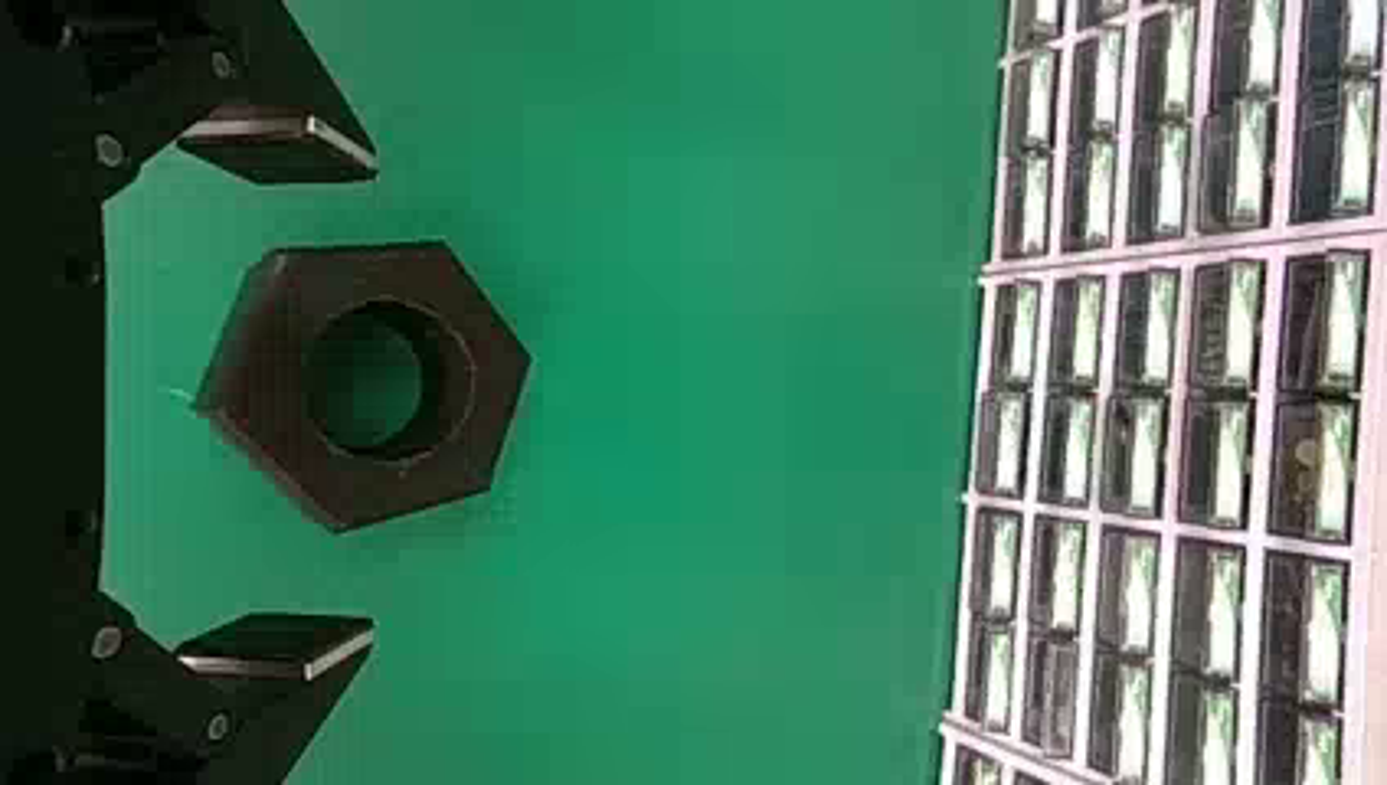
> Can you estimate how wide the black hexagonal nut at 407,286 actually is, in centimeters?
9.3
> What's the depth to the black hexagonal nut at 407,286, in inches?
8.5
